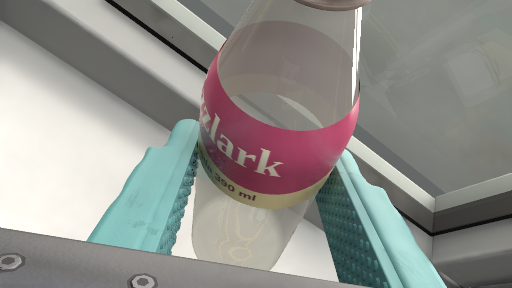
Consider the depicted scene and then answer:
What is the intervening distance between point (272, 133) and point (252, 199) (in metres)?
0.036

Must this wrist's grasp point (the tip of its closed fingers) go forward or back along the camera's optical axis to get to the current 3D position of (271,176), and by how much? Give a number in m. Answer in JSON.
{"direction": "back", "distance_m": 0.052}

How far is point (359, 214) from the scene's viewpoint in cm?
12.7

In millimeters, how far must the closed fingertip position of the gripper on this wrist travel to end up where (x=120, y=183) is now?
148

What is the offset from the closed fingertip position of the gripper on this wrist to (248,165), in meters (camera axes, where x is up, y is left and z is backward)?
(0.000, 0.004, 0.053)

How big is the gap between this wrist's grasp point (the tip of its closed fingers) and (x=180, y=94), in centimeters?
12.6

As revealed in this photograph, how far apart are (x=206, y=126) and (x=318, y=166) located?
39mm

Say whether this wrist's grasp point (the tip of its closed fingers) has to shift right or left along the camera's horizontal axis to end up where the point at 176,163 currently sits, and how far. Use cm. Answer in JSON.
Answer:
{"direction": "left", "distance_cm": 2.8}

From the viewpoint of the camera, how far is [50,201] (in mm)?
265

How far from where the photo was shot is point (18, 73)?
28.4 centimetres

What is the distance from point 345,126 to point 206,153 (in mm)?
50

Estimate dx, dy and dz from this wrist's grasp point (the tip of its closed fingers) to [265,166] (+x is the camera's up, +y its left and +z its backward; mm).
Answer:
(-1, -1, 56)

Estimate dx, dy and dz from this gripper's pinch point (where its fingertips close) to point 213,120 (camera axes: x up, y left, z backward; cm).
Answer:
(1.4, 1.5, 5.4)

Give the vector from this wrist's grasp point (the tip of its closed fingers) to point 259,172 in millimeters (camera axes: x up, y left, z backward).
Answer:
(-3, 1, 53)

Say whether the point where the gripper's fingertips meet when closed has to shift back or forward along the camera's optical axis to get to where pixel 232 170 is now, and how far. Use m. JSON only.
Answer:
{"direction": "back", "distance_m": 0.047}

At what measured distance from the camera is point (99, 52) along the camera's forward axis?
0.282m

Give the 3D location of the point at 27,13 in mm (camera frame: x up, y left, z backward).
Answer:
(86, 150, -274)

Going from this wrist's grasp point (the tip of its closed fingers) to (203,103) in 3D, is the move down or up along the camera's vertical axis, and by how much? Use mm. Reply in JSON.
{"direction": "up", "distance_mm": 20}

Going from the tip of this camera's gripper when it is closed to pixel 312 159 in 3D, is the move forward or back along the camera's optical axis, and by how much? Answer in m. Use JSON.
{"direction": "back", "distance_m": 0.056}

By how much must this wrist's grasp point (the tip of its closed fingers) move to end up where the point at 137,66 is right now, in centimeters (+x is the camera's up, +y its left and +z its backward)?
(5.9, 8.2, -9.6)
